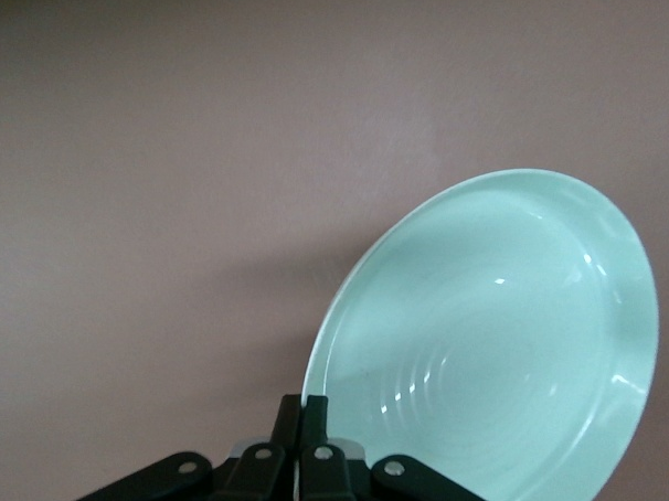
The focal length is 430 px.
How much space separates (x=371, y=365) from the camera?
15.5 centimetres

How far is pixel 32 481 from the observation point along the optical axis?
351mm

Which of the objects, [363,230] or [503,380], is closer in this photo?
[503,380]

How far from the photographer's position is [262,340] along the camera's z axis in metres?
0.32

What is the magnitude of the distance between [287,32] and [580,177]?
218 millimetres

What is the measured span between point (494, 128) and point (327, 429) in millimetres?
228

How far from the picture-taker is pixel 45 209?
12.68 inches

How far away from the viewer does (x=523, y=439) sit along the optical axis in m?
0.18

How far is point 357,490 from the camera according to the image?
10.7 centimetres

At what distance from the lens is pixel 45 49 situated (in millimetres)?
309

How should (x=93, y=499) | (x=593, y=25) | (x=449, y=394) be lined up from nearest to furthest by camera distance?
(x=93, y=499)
(x=449, y=394)
(x=593, y=25)

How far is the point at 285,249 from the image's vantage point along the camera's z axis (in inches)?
12.10

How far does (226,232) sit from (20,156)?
0.17 metres

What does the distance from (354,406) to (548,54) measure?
0.25m

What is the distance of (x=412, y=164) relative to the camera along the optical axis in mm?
292

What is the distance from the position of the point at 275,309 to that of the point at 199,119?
5.75 inches

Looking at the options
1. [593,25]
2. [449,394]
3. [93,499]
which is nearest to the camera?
[93,499]

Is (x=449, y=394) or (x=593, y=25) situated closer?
(x=449, y=394)

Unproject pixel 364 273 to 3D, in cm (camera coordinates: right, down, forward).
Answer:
(1.0, 0.8, 14.7)

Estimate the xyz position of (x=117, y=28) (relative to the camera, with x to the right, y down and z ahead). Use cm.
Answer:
(-15.4, -15.7, 30.2)

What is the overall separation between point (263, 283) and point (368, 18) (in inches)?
7.65

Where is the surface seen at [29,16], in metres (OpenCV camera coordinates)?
(-0.219, -0.169, 0.307)
